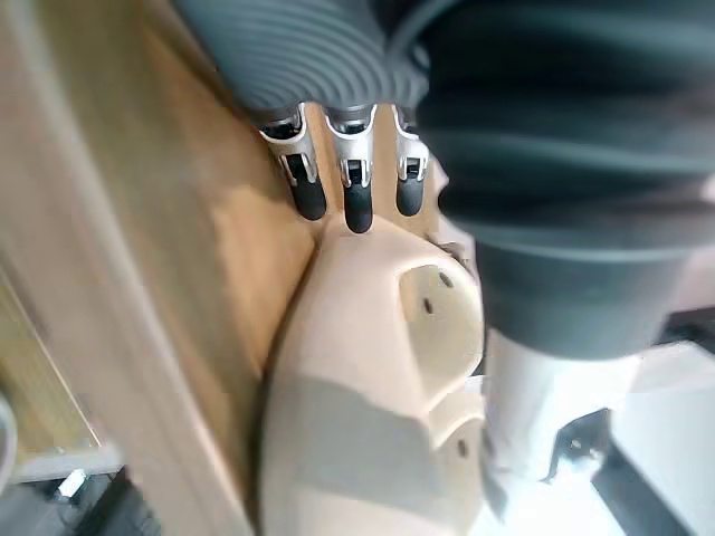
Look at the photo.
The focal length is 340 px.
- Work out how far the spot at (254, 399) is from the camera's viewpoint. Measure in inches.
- 3.1 inches.
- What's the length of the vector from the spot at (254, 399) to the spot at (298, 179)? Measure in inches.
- 3.1 inches.
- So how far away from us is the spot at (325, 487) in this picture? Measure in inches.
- 2.7 inches.
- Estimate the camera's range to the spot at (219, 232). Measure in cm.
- 7.3 centimetres.
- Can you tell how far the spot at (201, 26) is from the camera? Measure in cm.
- 6.0 centimetres.
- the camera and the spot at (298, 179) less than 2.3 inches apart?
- No.
